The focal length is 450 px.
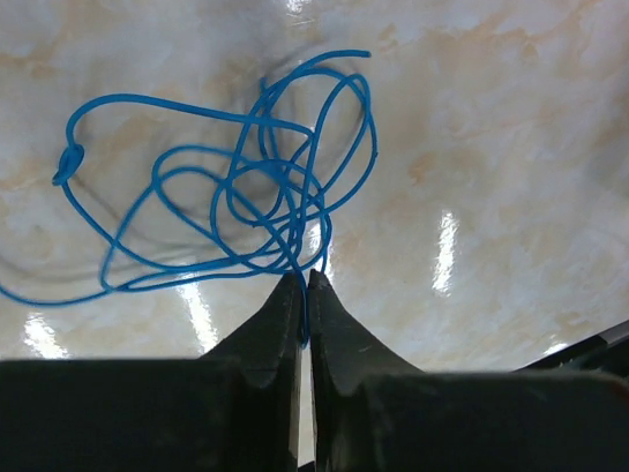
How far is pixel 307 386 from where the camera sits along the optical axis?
106mm

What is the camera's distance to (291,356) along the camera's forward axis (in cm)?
8.2

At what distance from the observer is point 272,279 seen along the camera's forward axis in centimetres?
19.2

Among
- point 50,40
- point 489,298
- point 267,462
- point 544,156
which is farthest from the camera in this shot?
point 489,298

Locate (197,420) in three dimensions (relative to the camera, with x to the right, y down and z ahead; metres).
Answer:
(-0.008, 0.013, 0.032)

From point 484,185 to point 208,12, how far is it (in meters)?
0.143

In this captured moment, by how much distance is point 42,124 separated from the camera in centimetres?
12.2

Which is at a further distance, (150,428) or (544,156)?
(544,156)

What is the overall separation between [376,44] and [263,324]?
3.98 inches

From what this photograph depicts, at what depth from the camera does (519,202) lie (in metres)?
0.227

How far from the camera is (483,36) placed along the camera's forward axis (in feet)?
0.530

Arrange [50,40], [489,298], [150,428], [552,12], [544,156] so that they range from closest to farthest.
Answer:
1. [150,428]
2. [50,40]
3. [552,12]
4. [544,156]
5. [489,298]

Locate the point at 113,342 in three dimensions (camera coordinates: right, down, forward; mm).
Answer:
(-80, 42, 177)

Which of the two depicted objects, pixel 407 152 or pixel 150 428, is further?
pixel 407 152

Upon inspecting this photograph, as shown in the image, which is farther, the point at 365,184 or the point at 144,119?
the point at 365,184

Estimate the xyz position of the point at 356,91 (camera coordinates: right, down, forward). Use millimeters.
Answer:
(14, -50, 154)

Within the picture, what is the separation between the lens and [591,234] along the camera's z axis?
273 millimetres

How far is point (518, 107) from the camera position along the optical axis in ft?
0.620

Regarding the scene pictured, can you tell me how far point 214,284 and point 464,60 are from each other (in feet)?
0.420

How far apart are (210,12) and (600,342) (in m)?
0.393

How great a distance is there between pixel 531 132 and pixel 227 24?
14.3 cm

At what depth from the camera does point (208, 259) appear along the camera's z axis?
17.2 cm

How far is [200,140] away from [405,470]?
12.9 centimetres
